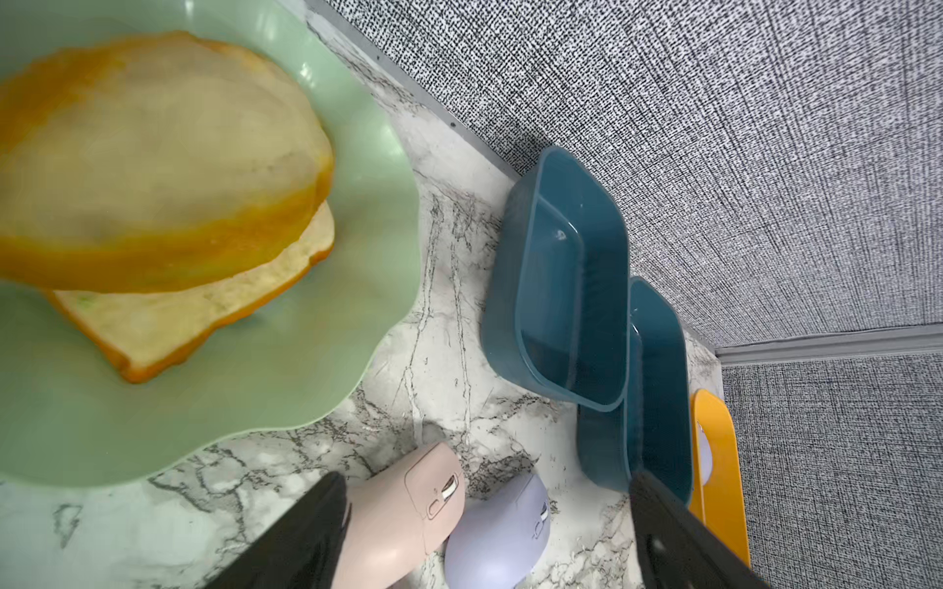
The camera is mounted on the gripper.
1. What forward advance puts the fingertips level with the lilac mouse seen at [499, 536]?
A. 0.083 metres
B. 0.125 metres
A
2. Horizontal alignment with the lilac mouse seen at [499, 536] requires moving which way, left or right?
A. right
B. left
A
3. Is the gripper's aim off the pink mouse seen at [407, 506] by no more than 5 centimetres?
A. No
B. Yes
A
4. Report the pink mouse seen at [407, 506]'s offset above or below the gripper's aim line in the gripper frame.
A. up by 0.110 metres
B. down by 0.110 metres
B
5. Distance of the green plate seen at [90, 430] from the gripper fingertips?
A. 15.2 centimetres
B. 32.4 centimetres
A
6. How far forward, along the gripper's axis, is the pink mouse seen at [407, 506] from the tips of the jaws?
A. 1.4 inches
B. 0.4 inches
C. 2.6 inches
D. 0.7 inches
C
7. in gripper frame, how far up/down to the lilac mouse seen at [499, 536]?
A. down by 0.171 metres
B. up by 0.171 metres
A
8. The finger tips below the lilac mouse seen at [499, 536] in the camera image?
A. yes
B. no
B
